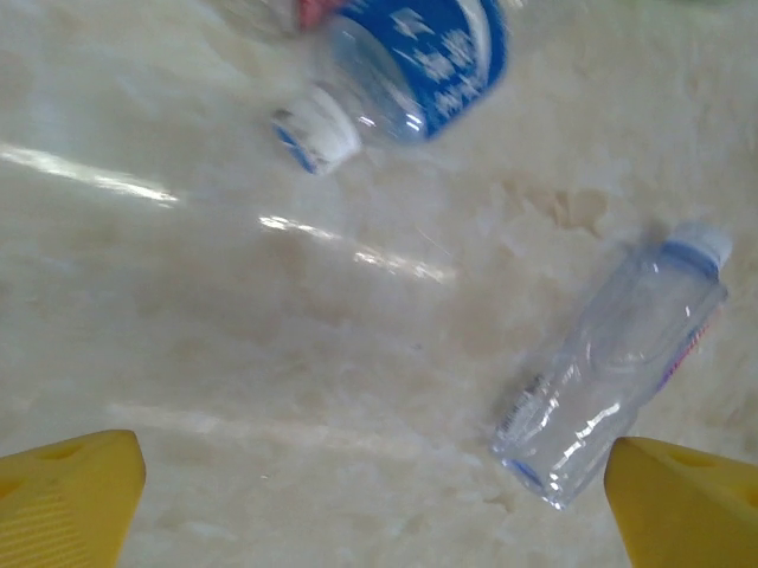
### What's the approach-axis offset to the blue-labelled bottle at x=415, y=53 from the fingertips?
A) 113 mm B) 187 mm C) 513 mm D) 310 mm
A

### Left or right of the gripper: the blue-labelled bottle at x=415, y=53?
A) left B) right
B

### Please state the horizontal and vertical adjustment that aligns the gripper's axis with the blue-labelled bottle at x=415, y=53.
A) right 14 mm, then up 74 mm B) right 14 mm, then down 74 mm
A

